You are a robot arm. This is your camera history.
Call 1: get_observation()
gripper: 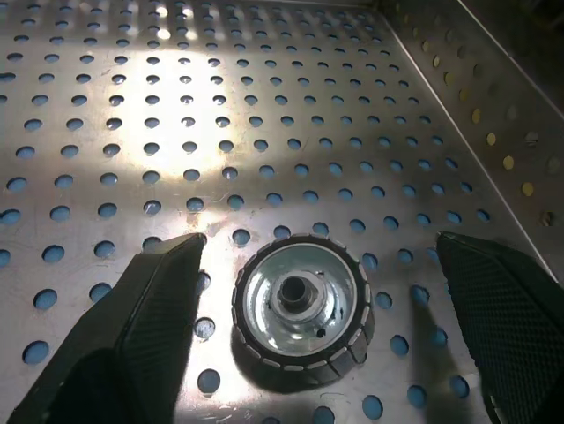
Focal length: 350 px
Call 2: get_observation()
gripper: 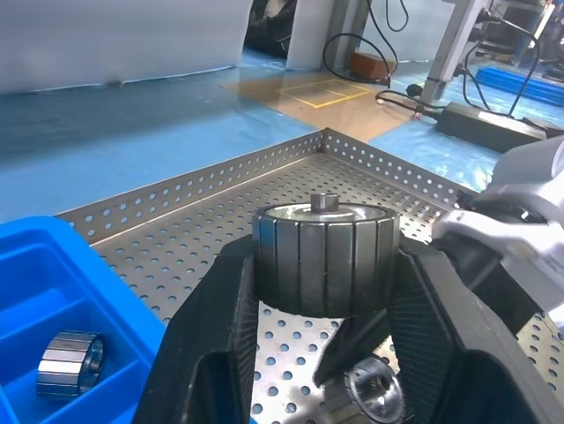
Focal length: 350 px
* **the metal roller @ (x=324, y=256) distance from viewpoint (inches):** 3.0
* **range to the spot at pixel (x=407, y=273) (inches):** 3.1
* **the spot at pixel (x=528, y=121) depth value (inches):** 29.3
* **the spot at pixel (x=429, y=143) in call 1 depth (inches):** 6.5
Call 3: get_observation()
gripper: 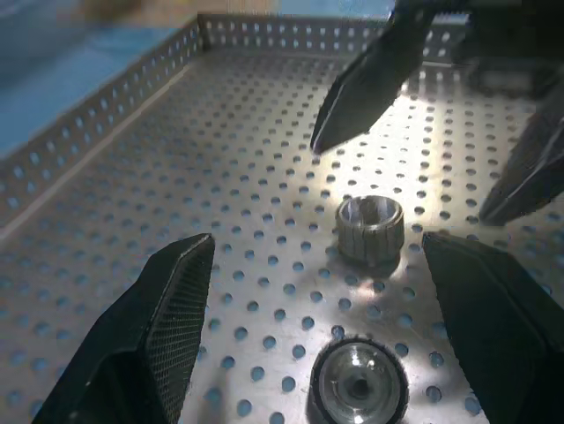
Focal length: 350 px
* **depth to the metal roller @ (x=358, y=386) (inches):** 5.9
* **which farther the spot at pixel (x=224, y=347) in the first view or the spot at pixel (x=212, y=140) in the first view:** spot at pixel (x=212, y=140) in the first view
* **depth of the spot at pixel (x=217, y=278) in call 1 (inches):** 4.5
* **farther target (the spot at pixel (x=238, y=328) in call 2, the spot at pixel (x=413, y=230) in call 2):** spot at pixel (x=413, y=230) in call 2
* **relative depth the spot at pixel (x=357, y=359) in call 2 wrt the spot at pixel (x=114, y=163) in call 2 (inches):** -9.8
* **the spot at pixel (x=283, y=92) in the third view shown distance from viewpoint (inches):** 13.6
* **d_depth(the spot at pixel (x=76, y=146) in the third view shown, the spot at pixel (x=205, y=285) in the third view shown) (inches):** 7.2
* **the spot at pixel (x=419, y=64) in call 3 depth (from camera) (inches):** 6.0
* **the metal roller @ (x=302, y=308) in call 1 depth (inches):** 3.5
